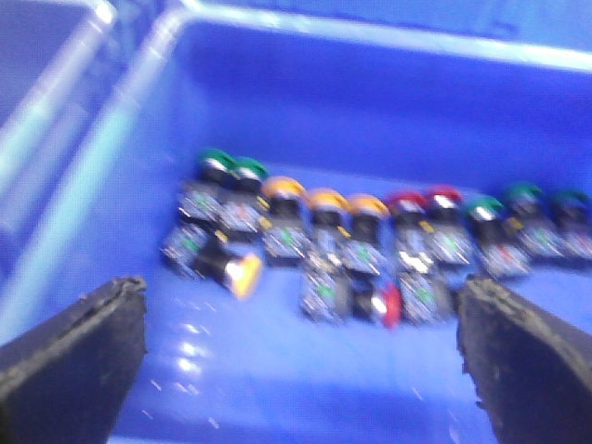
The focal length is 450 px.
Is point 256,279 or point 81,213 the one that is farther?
point 256,279

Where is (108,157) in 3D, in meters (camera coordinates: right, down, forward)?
(-0.106, -0.036, 0.256)

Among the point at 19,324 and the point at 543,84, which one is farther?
the point at 543,84

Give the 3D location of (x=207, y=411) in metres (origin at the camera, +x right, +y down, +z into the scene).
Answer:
(-0.063, 0.136, 0.335)

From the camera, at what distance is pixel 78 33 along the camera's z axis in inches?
13.83

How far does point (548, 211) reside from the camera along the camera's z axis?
1.502 feet

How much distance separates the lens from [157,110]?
0.321 meters

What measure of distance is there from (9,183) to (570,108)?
420 mm

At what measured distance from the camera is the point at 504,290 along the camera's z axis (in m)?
0.090

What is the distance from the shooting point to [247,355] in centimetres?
36.1

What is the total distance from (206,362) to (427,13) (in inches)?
22.58

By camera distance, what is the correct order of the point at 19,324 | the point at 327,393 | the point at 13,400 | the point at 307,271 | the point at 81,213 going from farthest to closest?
the point at 307,271, the point at 327,393, the point at 81,213, the point at 19,324, the point at 13,400

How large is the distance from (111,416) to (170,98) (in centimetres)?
29.4

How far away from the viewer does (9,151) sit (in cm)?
25.3

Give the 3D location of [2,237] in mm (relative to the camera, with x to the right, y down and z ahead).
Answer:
(-155, 8, 244)

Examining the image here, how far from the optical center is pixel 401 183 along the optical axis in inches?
18.73

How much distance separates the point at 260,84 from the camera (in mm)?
392

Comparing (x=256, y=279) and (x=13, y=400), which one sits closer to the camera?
(x=13, y=400)

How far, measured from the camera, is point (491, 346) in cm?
9.1

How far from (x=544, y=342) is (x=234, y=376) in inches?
11.98

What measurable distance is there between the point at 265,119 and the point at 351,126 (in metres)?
0.081

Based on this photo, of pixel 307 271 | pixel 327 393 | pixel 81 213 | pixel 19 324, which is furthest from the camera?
pixel 307 271

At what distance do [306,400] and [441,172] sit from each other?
0.841 feet
